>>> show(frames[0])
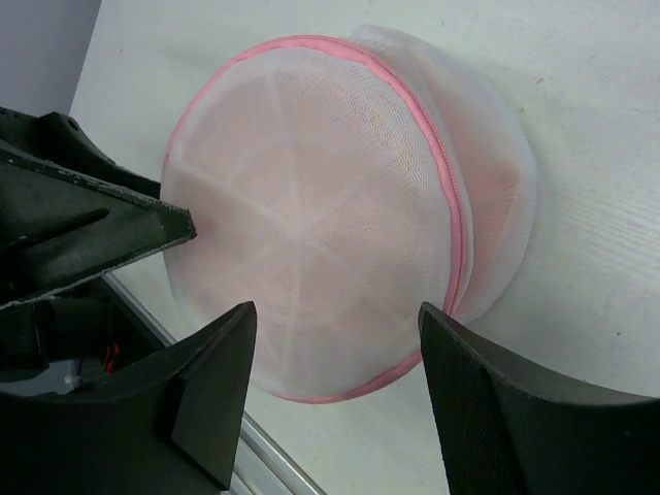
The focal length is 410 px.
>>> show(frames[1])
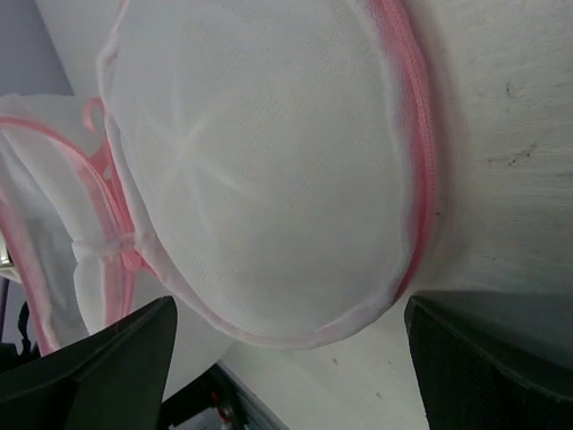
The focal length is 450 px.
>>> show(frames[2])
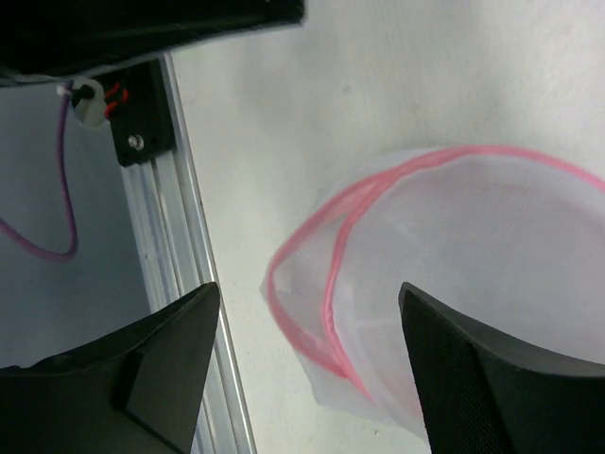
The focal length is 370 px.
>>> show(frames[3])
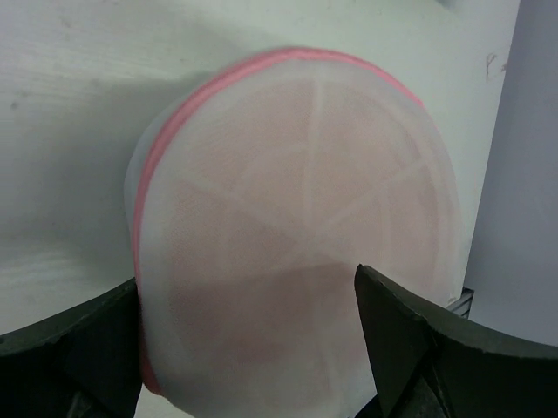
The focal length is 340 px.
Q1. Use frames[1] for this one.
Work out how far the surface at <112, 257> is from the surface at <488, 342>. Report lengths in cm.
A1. 16.3cm

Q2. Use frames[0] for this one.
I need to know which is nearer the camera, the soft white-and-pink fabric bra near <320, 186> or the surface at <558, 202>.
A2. the soft white-and-pink fabric bra near <320, 186>

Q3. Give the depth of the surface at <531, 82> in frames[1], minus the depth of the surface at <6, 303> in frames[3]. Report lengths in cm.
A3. -8.9cm

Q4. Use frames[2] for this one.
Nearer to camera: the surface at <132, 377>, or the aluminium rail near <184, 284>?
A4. the surface at <132, 377>

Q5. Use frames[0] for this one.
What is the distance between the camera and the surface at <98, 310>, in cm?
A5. 42.0cm

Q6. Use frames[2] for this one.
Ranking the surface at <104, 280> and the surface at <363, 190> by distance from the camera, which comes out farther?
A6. the surface at <104, 280>

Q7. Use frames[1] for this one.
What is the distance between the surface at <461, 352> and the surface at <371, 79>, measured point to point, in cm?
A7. 6.9cm

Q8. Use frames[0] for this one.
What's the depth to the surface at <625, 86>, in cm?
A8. 21.0cm

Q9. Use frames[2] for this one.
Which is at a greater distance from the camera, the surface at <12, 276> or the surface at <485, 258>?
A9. the surface at <12, 276>

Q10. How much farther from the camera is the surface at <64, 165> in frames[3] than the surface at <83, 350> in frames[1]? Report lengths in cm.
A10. 8.7cm

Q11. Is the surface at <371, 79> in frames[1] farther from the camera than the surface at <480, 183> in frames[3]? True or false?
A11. false

